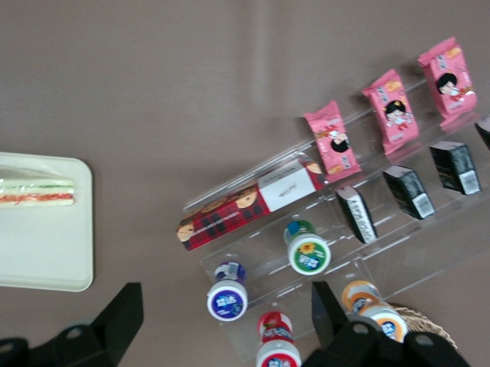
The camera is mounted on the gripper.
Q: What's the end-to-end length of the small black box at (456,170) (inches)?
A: ~3.0 inches
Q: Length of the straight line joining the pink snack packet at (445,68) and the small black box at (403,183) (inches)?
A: ~7.9 inches
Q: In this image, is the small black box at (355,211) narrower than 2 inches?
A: Yes
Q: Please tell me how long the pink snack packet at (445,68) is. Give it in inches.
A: ~4.5 inches
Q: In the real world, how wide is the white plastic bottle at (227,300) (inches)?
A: ~2.0 inches
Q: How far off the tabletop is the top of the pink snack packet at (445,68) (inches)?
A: ~2.7 inches
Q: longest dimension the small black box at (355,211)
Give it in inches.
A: ~3.4 inches
